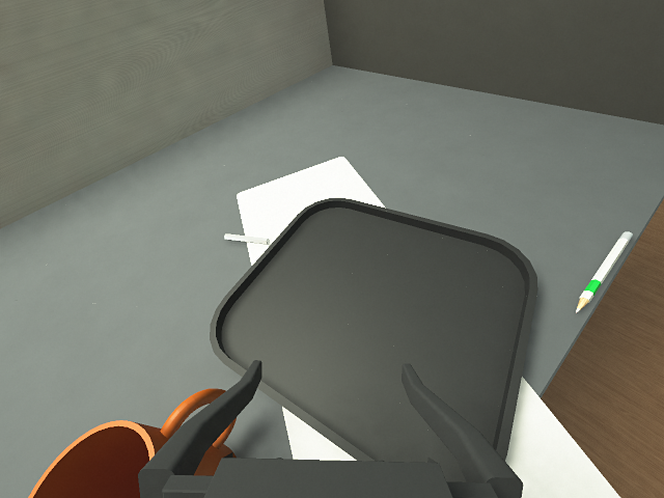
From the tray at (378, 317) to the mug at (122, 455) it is 23.4 cm.
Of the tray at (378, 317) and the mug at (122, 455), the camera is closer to the mug.
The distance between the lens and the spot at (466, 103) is 57.8 cm.
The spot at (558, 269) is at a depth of 30.6 cm.
